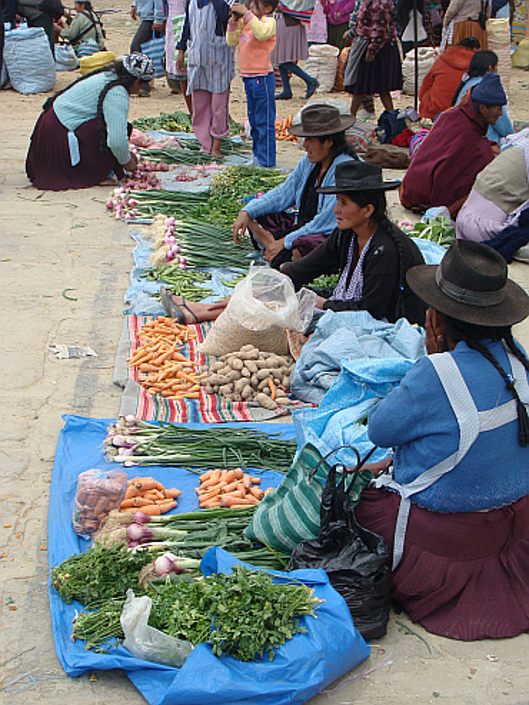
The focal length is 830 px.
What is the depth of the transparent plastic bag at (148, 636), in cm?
259.6
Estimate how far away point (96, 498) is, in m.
3.34
